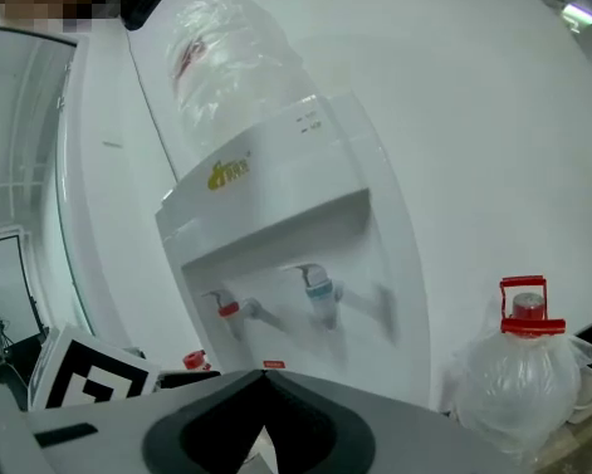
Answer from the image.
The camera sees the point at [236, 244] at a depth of 7.8 in.
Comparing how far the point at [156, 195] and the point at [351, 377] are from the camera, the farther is the point at [156, 195].
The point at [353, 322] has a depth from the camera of 7.8 in.
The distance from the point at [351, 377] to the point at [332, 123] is 11.2 in.
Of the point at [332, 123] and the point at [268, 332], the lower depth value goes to the point at [332, 123].
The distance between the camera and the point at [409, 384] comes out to 6.7 in.
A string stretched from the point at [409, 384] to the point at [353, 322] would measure 4.2 in.
